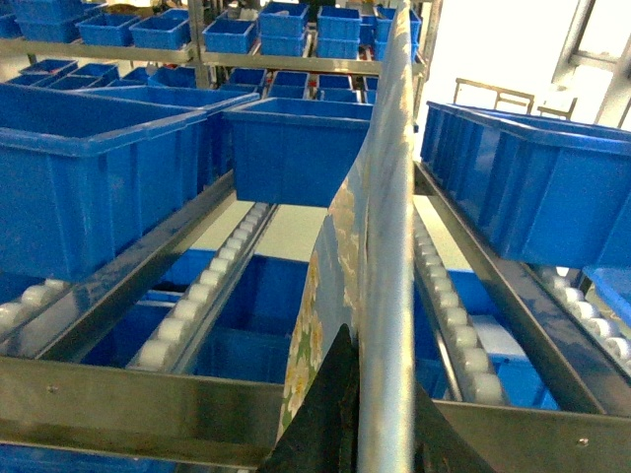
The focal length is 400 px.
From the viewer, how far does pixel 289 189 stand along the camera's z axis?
712 millimetres

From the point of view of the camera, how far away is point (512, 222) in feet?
1.573

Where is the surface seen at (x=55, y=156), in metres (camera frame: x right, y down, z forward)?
(-0.247, -0.082, 0.360)

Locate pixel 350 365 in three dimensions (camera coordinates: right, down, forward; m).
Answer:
(0.005, 0.024, 0.080)

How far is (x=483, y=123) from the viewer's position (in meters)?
0.577

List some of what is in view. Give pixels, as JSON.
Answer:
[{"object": "flower gift bag", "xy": [340, 232]}]

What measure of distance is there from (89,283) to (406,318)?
41.6cm

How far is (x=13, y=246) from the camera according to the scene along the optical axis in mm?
395

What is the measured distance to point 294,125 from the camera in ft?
2.172

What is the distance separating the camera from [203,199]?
2.087 ft

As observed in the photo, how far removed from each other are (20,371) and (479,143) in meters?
0.622

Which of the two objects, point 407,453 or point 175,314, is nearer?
point 407,453

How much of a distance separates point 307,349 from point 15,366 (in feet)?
0.848

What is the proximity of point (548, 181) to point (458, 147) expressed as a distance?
0.299 m

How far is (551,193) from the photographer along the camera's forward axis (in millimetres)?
456

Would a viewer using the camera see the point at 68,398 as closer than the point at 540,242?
Yes

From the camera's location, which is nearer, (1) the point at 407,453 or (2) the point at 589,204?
(1) the point at 407,453

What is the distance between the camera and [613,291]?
18.27 inches
